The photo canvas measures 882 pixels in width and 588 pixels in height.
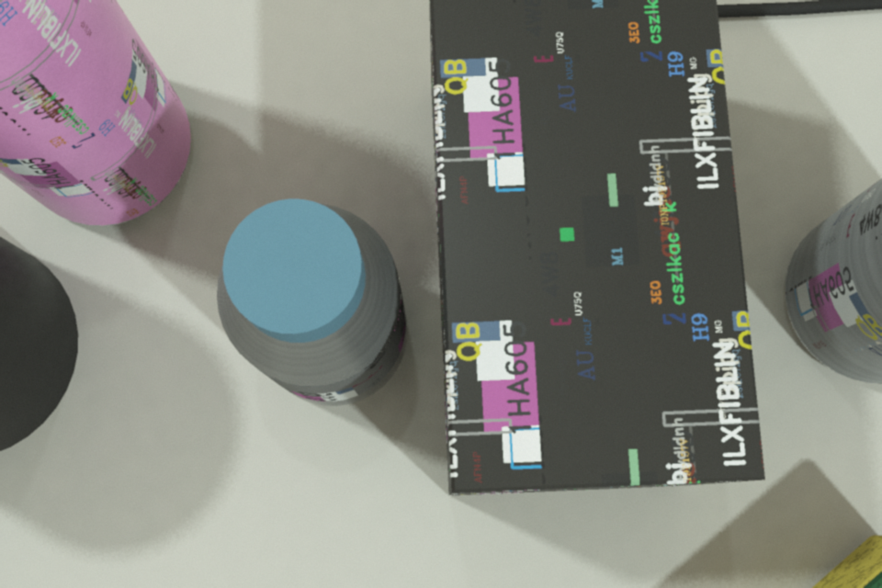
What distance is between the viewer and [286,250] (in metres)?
0.23

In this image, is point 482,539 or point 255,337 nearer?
point 255,337

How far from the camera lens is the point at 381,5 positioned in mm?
336

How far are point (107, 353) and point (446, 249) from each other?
0.426 feet

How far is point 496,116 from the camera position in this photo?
0.24 metres

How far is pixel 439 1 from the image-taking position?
9.81 inches

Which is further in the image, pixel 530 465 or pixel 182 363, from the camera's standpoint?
pixel 182 363

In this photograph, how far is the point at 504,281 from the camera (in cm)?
23.6

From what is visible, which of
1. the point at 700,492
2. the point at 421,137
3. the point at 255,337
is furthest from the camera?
the point at 421,137

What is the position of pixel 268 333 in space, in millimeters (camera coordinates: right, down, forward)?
(-38, 9, 231)

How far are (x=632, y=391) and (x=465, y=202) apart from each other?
57 millimetres

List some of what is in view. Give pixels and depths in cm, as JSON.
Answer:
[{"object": "bottle", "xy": [313, 301], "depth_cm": 22.5}]

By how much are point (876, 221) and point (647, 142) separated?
5.9cm

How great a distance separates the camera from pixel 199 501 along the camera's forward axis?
1.002 feet

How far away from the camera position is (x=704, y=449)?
0.750ft

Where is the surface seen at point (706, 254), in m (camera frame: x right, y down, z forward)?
(0.060, -0.009, 0.237)

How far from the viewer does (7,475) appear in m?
0.31

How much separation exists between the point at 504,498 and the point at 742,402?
9.6cm
